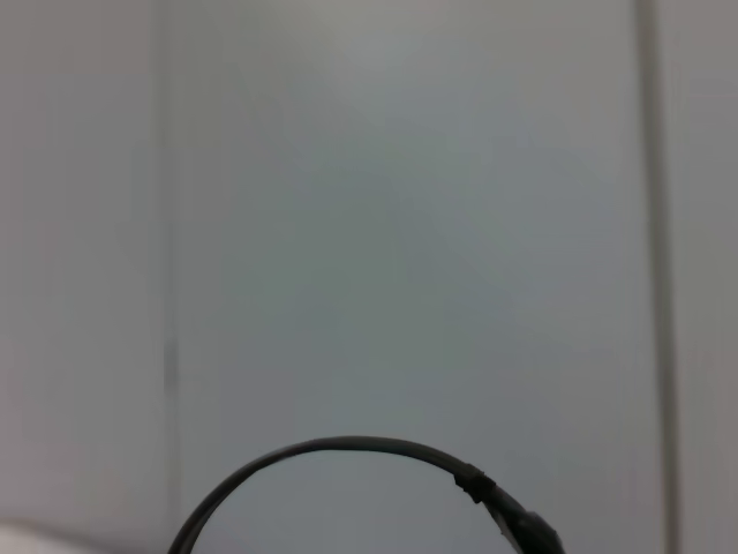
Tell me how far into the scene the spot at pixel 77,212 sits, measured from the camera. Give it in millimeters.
641 mm
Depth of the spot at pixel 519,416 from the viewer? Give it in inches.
17.0 in
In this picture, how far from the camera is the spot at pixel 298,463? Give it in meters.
0.520 m
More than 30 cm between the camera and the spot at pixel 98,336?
yes
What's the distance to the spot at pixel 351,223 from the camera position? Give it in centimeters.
49.3 cm
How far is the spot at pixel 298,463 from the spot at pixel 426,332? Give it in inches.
5.8 in
